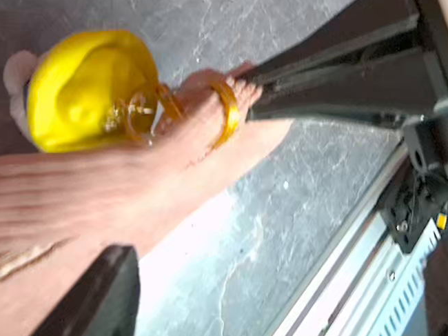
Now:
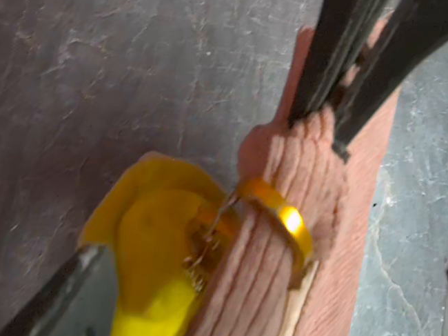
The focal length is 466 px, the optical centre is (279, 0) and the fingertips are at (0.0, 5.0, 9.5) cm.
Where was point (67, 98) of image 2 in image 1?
[91, 21]
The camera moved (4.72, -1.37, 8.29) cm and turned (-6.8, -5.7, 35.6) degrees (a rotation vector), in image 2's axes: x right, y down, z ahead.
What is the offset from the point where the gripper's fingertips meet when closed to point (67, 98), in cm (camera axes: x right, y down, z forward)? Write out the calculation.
Match in image 1: (91, 21)
Lens distortion: small
With the camera's turn undone = (91, 21) rotated by (6.8, 5.7, -35.6) degrees = (171, 57)
Shift in x = 171 - 67 = 104 px
Pixels from centre = 171 - 279 = -108 px
Depth = (focal length * move right - pixels from centre * move ahead) / shift = (466 * 4.72 - (-108) * 8.29) / 104 = (2199.52 - (-895.32)) / 104 = 3094.84 / 104 = 29.8 cm
Right of the camera ~ -13.5 cm
Down from the camera ~ 5.9 cm
From the fingertips = (right, down, depth) - fingertips = (-13.5, 5.9, 29.8) - (0.0, 5.0, 9.5) = (-13.5, 0.9, 20.3) cm
Between the fingers? no
